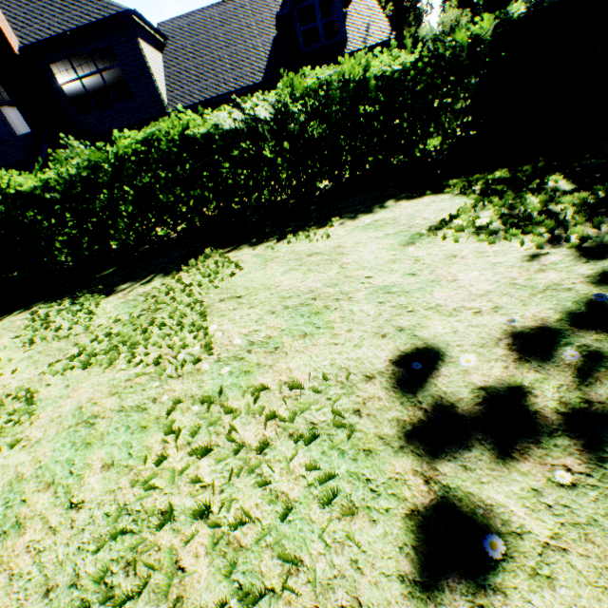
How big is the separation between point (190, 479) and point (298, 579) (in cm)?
92

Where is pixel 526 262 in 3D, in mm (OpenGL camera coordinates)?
(2030, 376, -2770)

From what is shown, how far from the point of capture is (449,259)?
125 inches

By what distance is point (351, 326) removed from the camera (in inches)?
107

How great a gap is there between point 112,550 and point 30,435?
5.73ft

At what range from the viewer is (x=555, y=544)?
1209mm

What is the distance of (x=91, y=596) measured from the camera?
1577mm

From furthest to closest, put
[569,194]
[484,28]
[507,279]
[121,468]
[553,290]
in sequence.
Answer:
[484,28] → [569,194] → [507,279] → [553,290] → [121,468]

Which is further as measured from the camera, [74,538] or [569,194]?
[569,194]

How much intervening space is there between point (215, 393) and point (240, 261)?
2.80m

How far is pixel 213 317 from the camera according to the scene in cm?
353

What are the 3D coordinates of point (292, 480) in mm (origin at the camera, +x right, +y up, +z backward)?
(-69, -1028, -1773)

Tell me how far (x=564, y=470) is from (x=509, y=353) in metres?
0.75

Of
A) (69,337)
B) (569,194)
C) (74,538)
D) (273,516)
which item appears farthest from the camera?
(69,337)

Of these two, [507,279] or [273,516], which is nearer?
[273,516]

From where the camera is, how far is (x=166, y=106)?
45.3 ft

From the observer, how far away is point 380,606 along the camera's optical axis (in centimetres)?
123

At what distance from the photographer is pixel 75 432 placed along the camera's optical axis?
257 centimetres

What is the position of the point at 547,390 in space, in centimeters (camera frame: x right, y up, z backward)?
(138, -49, -172)

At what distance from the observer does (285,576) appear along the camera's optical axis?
4.66 ft

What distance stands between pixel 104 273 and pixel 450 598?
25.2 ft

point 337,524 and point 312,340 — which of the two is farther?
point 312,340

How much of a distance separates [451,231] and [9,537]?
479 cm
